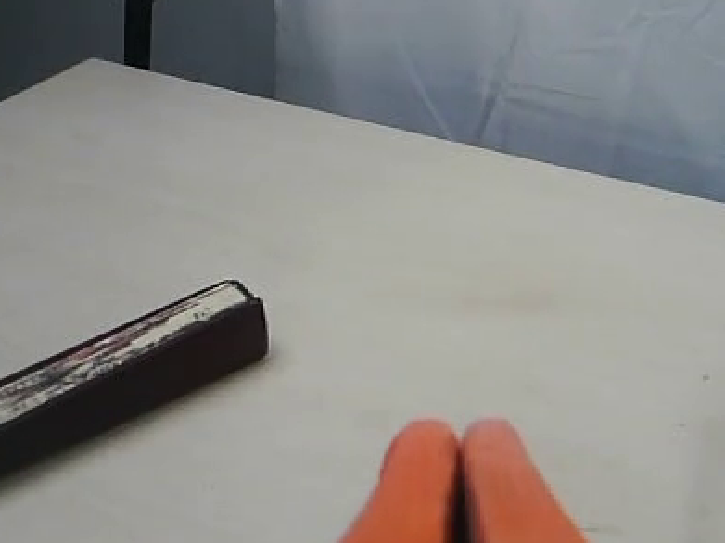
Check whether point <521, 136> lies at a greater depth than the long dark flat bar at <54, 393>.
Yes.
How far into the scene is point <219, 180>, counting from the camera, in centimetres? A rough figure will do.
Somewhere near 61 cm.
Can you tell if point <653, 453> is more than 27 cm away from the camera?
Yes.
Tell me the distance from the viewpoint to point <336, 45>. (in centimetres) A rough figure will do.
Point <336, 45> sits about 79 cm away.
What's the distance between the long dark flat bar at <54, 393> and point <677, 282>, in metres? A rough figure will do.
Approximately 0.37 m.
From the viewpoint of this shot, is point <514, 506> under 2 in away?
No.
